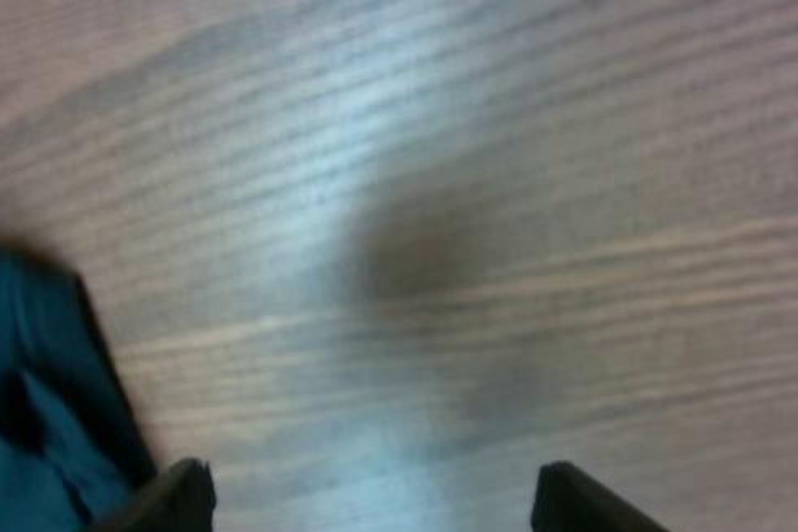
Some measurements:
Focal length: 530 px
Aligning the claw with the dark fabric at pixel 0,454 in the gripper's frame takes 16.0 cm to the left and 8.6 cm down.
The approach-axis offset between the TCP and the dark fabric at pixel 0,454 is 10.5 cm.
